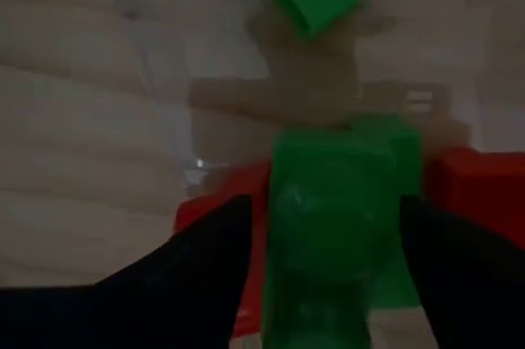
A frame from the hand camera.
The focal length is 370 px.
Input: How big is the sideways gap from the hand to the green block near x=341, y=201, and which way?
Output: right 0.003 m
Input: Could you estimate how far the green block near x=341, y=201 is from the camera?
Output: 0.102 m
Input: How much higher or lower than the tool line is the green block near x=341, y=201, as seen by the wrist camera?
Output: up 0.006 m
